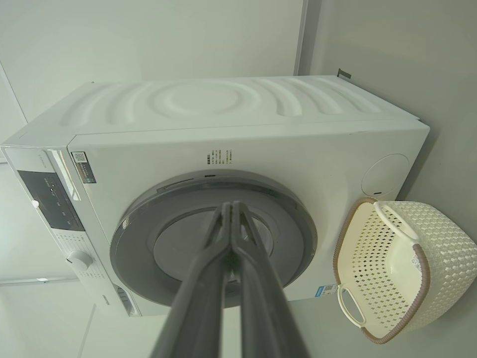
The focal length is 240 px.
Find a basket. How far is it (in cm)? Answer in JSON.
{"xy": [408, 261], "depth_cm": 57.5}
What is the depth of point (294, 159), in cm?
46.5
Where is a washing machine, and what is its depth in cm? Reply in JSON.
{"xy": [143, 152], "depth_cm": 41.9}
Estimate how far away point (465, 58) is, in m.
0.423
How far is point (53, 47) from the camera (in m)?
0.838
